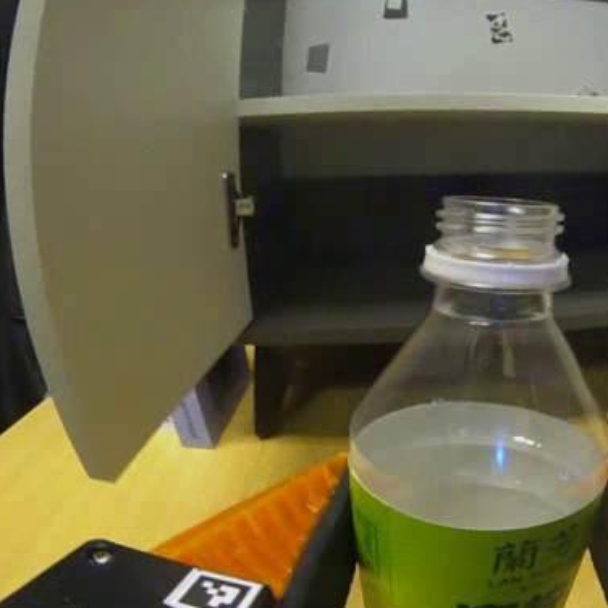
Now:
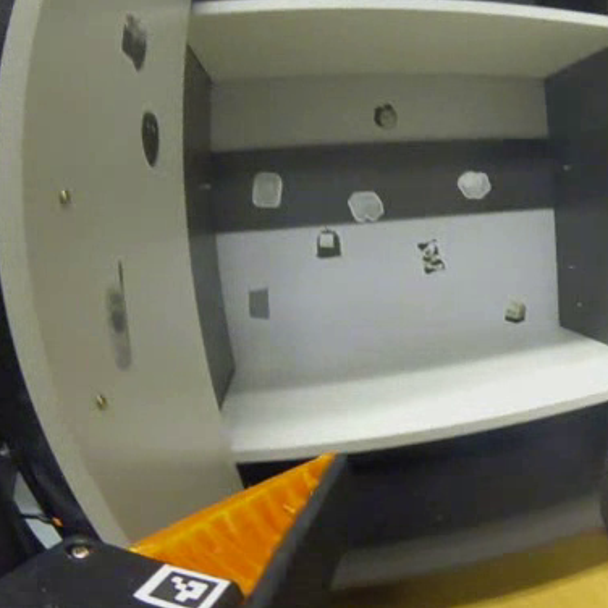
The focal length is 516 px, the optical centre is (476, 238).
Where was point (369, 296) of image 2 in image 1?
[432, 60]
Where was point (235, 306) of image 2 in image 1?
[293, 60]
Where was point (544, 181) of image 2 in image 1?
out of view
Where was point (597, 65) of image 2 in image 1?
out of view
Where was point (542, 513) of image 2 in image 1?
[600, 286]
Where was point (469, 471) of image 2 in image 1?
hidden
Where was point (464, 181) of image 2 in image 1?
out of view
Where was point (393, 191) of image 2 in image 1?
out of view
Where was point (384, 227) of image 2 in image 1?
out of view
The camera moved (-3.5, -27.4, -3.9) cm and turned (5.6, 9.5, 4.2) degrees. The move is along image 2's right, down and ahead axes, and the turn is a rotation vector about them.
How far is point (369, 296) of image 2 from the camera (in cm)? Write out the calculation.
Same point in image 1: (432, 60)
Lens distortion: too large to triangulate
Estimated depth ≈ 68.1 cm
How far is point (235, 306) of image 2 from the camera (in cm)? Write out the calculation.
Same point in image 1: (293, 60)
Lens distortion: too large to triangulate
Estimated depth ≈ 62.1 cm
